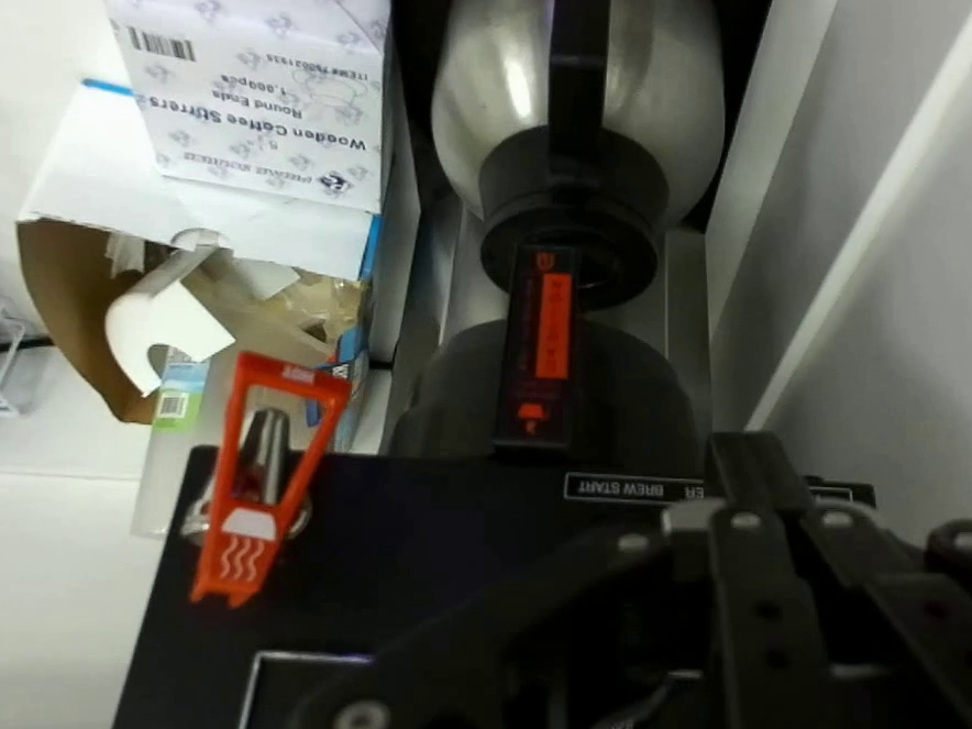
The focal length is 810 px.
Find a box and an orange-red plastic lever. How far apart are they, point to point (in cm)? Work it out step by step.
Box: at (260, 75), depth ≈ 45.8 cm
Orange-red plastic lever: at (250, 523), depth ≈ 19.0 cm
Difference across the image ≈ 24.0 cm
Depth difference = 45.8 - 19.0 = 26.8 cm
Distance = √(difference across the image² + depth difference²) = √(24.0² + 26.8²) = 36.0 cm
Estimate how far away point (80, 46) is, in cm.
52.6
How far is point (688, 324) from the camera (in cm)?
55.5
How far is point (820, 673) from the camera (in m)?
0.09
